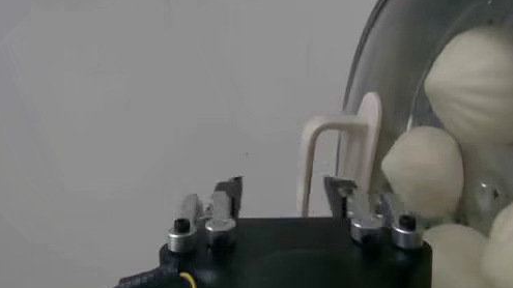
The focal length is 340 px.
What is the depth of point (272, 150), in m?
0.541
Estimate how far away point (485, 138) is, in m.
0.211
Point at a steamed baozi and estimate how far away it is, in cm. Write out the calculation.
Pixel: (487, 82)
Endpoints: (485, 142), (489, 26)
Span in the image = √((489 − 485)² + (142 − 26)²) = 116 px
True span ≈ 7.3 cm
Distance from the camera = focal length × true span ÷ span in the image = 340 × 7.3 ÷ 116 = 21.4 cm
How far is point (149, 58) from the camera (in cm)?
52.2
